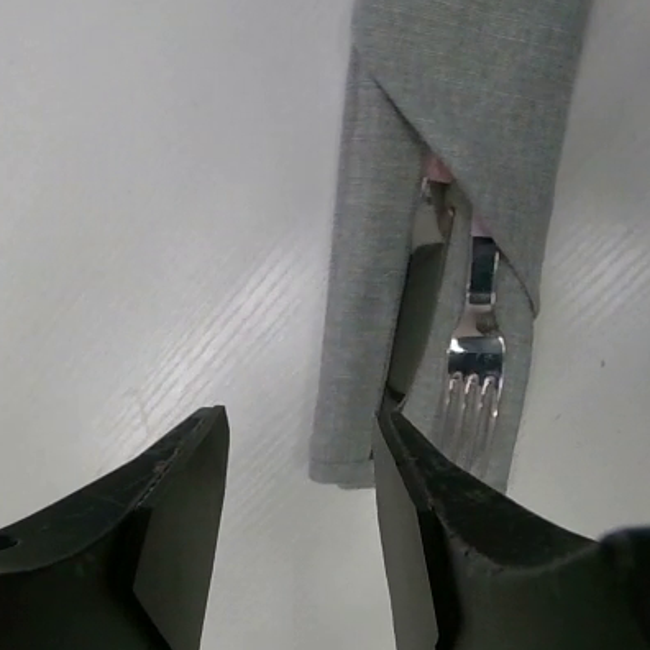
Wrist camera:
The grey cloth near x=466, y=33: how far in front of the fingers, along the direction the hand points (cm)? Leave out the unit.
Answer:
15.7
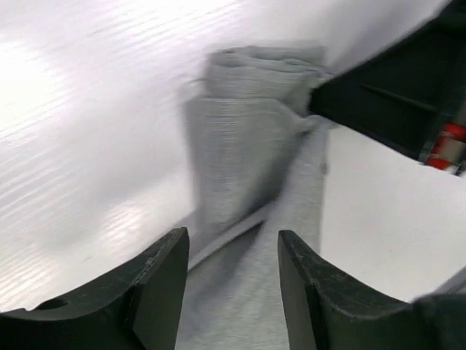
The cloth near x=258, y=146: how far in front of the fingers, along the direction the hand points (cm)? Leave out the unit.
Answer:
7.8
